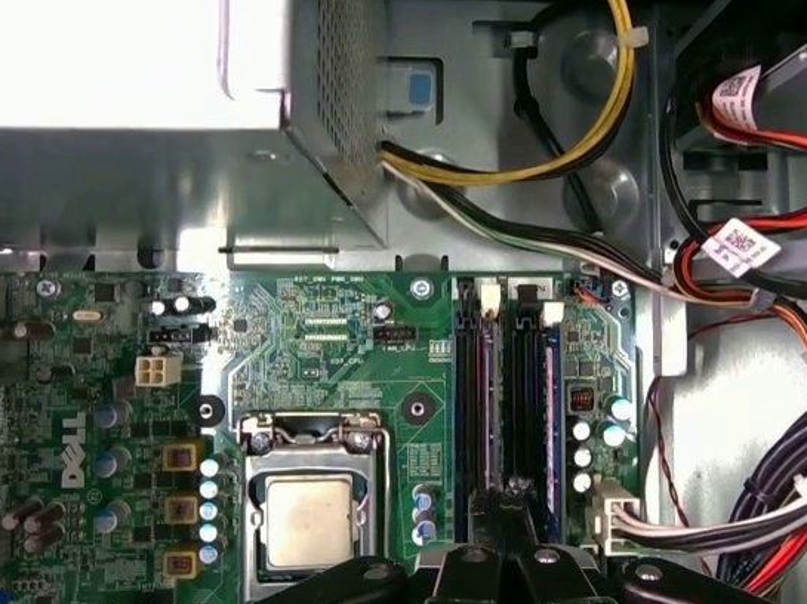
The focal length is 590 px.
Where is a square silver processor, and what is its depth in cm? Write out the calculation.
Position in the image: (308, 533)
Edge pixels: (263, 523), (354, 520)
Span in pixels = sqrt((354 - 263)^2 + (523 - 520)^2) = 91 px
True span: about 3.1 cm
Depth = focal length * true span / span in pixels = 590 * 3.1 / 91 = 20.1 cm
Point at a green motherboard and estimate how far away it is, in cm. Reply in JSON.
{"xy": [209, 437], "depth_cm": 20.8}
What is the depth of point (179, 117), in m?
0.072
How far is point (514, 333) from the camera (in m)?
0.209
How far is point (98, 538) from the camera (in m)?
0.205
